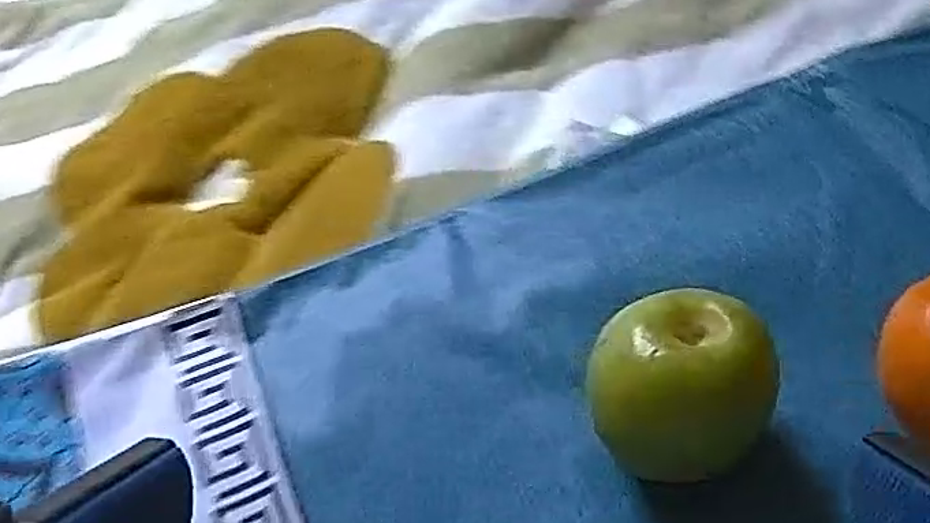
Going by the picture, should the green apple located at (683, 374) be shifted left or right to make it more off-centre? right
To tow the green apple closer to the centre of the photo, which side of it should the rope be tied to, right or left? left
